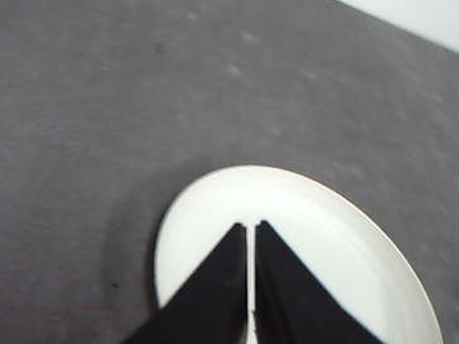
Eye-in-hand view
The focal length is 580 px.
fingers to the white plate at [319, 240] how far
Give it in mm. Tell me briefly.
Distance from the fingertips to the white plate at [319, 240]: 319mm.
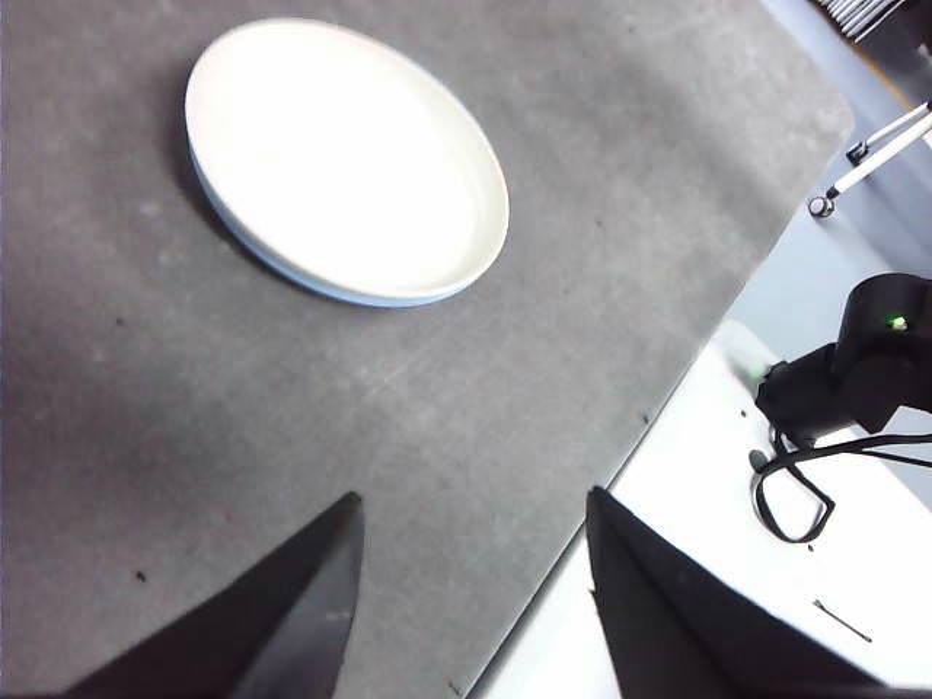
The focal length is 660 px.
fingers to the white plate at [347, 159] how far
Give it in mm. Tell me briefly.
Distance from the fingertips to the white plate at [347, 159]: 355mm.
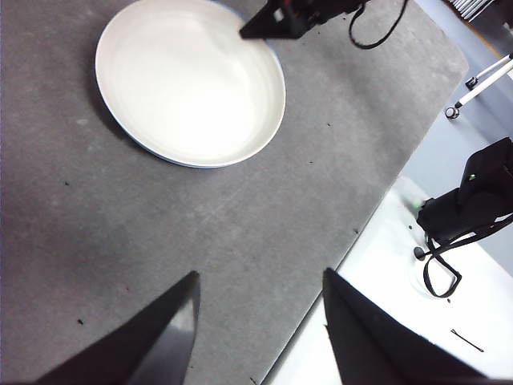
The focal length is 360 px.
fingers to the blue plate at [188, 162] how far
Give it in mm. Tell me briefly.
Distance from the fingertips to the blue plate at [188, 162]: 270mm.
